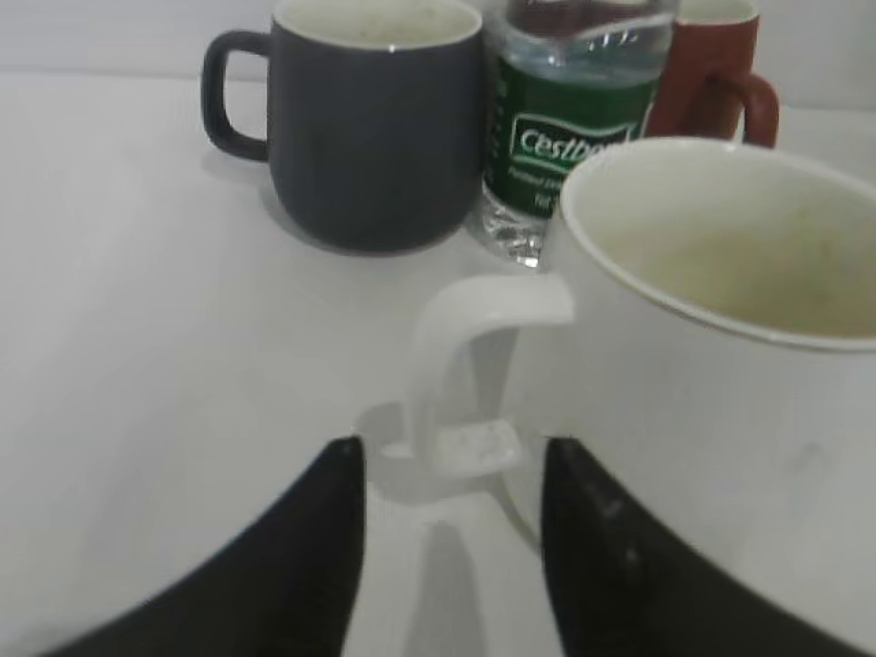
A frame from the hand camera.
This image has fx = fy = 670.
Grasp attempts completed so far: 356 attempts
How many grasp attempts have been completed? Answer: 356 attempts
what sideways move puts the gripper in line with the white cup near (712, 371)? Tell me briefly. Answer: From here, 4.6 cm right.
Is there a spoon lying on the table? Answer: No, there is no spoon in view.
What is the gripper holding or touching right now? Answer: The gripper does not appear to be holding anything; its dark fingers are open near the handle of the white cup.
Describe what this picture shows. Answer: A pair of dark gripper fingers reaches towards a white cup on a white surface, with a dark grey mug, a labelled plastic bottle and a red cup behind it.
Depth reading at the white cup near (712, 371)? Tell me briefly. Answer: The depth is 11.8 cm.
